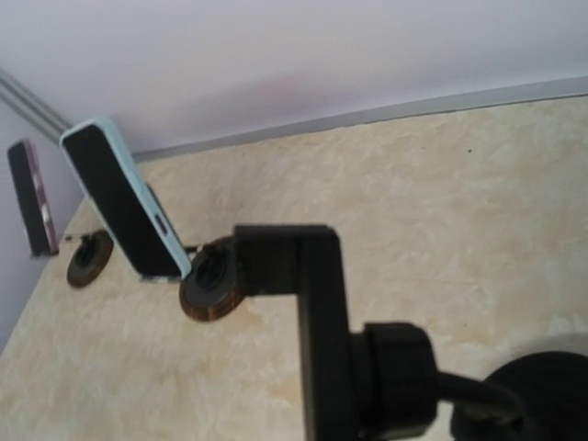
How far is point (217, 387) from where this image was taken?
1.268 ft

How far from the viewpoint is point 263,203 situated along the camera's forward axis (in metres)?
0.488

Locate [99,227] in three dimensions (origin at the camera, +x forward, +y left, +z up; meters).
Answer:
(0.666, 0.281, -0.010)

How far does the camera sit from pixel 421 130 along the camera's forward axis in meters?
0.423

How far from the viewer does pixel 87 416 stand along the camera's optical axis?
0.453 m

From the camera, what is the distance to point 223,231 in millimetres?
499

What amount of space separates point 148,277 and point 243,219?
122 millimetres

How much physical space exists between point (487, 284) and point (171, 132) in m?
0.511

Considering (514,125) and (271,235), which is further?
(514,125)

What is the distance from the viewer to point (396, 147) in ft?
1.407

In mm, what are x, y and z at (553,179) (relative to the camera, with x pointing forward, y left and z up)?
(322, -197, 31)

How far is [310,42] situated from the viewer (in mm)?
451

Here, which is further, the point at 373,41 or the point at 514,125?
the point at 373,41

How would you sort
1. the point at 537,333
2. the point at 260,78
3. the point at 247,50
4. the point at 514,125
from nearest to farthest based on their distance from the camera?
the point at 537,333 → the point at 514,125 → the point at 247,50 → the point at 260,78

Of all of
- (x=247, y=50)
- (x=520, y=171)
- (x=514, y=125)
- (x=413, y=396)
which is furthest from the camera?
(x=247, y=50)

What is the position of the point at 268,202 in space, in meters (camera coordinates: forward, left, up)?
(0.484, 0.021, 0.019)

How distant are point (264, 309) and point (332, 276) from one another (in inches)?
12.35

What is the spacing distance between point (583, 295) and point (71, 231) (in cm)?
70.1

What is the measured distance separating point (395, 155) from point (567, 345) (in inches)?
8.93

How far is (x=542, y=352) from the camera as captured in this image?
0.842 ft

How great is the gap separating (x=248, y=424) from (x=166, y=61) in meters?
0.416

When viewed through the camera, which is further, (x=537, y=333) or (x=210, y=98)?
(x=210, y=98)

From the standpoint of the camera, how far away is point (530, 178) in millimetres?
334
